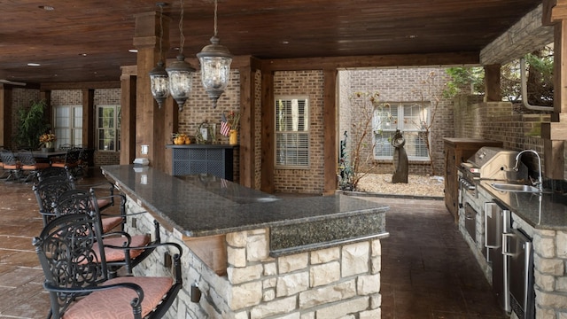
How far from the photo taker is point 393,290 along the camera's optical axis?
3596 millimetres

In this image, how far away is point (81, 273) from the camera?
6.59 ft

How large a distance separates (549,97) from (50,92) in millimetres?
15411

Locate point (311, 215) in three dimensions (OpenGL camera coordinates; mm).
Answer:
(137, -276, -1902)

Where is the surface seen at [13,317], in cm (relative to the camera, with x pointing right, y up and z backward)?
(-204, -120, -293)

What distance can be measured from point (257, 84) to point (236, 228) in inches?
282

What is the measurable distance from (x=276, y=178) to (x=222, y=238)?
7345mm

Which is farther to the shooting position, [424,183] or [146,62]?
[424,183]

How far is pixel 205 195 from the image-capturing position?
2.64m

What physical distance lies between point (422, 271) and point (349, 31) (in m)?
3.81

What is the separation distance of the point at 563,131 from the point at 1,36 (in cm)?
813

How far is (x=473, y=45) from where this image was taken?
7.10m

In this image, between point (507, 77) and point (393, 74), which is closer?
point (507, 77)

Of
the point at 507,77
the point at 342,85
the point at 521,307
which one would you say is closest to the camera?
the point at 521,307

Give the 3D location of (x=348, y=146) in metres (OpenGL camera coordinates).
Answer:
(2.00, 0.40, -11.94)

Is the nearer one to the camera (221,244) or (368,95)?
(221,244)

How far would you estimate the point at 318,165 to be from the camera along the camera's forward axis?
888 centimetres

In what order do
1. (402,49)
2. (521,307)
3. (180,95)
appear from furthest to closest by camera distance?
1. (402,49)
2. (180,95)
3. (521,307)

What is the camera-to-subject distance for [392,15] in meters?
5.25

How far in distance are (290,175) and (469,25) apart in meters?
4.81

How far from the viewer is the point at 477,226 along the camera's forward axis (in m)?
4.30

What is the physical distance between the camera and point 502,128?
5.62 metres

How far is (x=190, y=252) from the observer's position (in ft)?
7.60
